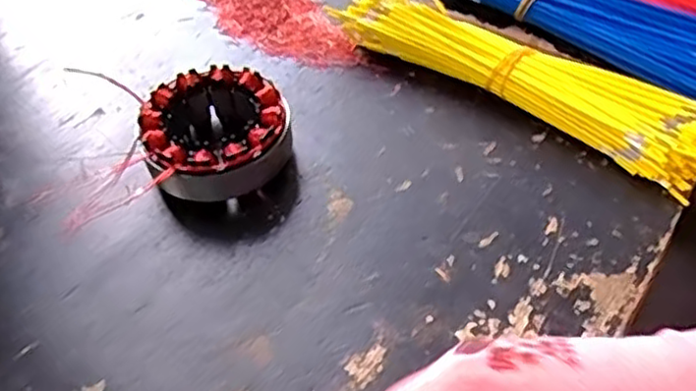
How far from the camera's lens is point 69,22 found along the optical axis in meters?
0.53

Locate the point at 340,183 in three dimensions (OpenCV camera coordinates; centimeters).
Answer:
(-0.4, -0.7, 41.8)

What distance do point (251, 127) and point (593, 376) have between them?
24.5cm

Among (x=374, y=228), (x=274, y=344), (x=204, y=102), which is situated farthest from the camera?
(x=204, y=102)

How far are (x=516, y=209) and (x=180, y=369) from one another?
200 mm

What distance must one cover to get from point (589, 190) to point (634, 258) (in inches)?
1.98

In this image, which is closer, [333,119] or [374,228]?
[374,228]

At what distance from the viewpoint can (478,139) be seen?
0.44m

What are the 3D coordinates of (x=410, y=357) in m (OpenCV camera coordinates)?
(0.030, 0.077, 0.339)

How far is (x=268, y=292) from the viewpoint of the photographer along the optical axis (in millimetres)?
369

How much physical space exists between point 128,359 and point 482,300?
0.18 metres

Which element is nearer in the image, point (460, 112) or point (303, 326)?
point (303, 326)

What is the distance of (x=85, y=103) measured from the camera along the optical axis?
477 millimetres

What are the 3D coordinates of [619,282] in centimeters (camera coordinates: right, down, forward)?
(13.9, 4.4, 36.1)

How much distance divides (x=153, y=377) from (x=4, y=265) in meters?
0.12

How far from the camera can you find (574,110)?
1.380 ft

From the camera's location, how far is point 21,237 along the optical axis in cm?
40.5

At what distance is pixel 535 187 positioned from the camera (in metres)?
0.41

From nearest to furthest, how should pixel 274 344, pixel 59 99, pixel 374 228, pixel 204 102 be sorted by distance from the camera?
pixel 274 344, pixel 374 228, pixel 204 102, pixel 59 99

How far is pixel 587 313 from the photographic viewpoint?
1.148ft

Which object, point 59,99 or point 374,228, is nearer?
point 374,228

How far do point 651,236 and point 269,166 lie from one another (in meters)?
0.22

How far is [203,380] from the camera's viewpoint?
33.9 centimetres
